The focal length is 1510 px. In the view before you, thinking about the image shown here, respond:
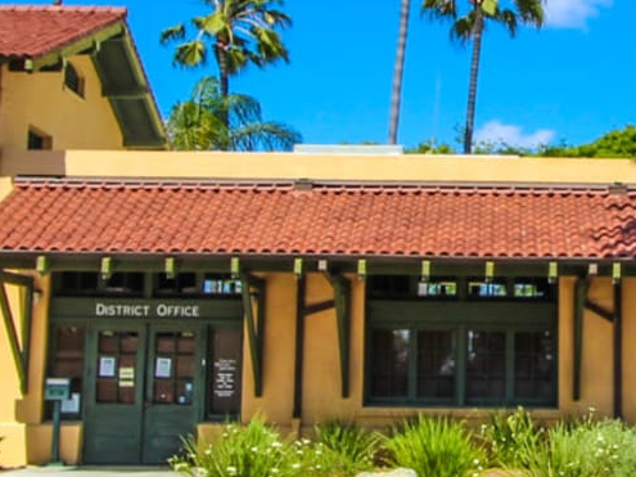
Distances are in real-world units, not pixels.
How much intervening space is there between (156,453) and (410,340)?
3.77 metres

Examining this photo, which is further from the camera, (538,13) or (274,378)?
(538,13)

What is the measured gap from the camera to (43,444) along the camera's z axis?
67.4ft

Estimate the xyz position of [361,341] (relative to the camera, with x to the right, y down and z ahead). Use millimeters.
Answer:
(593, 1385, 20576)

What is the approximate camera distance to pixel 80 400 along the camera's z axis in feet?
67.5

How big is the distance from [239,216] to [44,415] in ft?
12.5

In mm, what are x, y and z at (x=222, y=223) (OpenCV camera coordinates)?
(-1245, -209, 19837)

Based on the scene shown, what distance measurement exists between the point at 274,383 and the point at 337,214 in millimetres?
2450

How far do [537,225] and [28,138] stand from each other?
7745mm

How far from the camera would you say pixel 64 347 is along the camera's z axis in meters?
20.7

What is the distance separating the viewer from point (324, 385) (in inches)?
807

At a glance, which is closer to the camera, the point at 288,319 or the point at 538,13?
the point at 288,319

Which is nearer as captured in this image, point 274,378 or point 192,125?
point 274,378

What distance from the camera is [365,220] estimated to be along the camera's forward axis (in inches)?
789

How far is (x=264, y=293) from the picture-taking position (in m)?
20.4

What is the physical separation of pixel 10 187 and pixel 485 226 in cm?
658

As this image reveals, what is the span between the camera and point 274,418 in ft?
67.3

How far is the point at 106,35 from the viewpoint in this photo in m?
22.4

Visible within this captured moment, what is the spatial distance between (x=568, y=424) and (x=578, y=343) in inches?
47.7

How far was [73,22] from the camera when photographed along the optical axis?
73.4 feet

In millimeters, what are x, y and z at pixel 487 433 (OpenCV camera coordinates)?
(2098, 2407, 18810)
